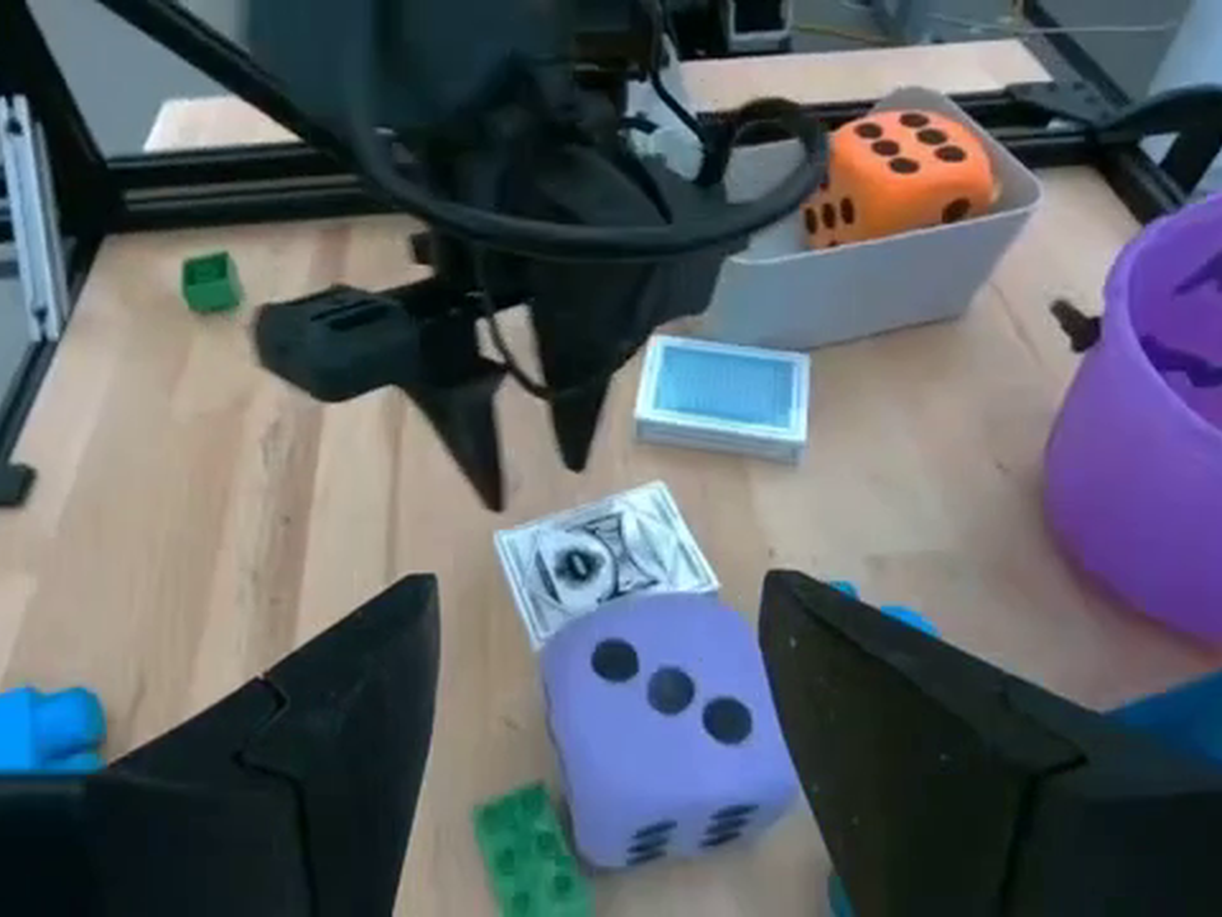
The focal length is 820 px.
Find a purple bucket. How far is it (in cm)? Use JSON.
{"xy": [1190, 434], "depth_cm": 28.7}
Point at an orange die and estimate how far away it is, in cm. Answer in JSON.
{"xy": [912, 169], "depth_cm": 46.2}
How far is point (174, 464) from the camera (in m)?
0.464
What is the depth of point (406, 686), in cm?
8.4
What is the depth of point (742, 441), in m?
0.438
